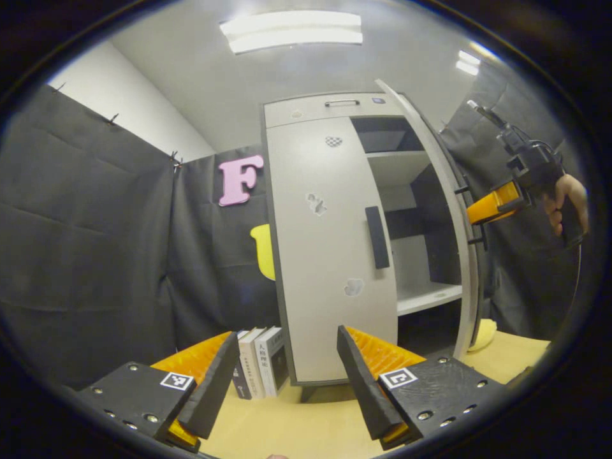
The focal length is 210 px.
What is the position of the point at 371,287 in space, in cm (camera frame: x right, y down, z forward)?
(15.6, 15.1, 44.4)

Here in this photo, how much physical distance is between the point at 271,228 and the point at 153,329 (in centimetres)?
89.6

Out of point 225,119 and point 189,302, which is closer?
point 189,302

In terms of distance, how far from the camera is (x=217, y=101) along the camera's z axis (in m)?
1.790

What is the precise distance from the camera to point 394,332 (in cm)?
41.6

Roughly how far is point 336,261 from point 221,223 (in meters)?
0.807

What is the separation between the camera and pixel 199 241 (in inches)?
40.30

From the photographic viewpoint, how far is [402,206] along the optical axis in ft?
2.537

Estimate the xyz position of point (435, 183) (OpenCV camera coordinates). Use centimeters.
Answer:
(43.6, -17.4, 56.9)

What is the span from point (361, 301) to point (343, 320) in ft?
0.221

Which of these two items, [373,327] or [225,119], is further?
[225,119]

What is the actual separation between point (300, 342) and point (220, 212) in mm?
900

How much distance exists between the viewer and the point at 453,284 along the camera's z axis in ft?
1.725

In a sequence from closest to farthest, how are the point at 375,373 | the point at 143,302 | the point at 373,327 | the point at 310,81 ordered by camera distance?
the point at 375,373, the point at 373,327, the point at 143,302, the point at 310,81

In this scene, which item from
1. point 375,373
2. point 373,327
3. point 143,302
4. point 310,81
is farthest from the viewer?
point 310,81

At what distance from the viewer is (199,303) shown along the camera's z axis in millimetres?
947

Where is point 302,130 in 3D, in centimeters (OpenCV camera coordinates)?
(-0.3, -34.8, 56.5)

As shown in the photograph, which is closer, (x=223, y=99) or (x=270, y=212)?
(x=270, y=212)

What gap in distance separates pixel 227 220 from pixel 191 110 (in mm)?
2043

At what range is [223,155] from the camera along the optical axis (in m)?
1.191

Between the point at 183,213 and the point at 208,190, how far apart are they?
22.1 cm

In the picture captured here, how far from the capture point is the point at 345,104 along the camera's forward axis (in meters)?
0.581

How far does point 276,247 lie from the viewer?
1.600 ft
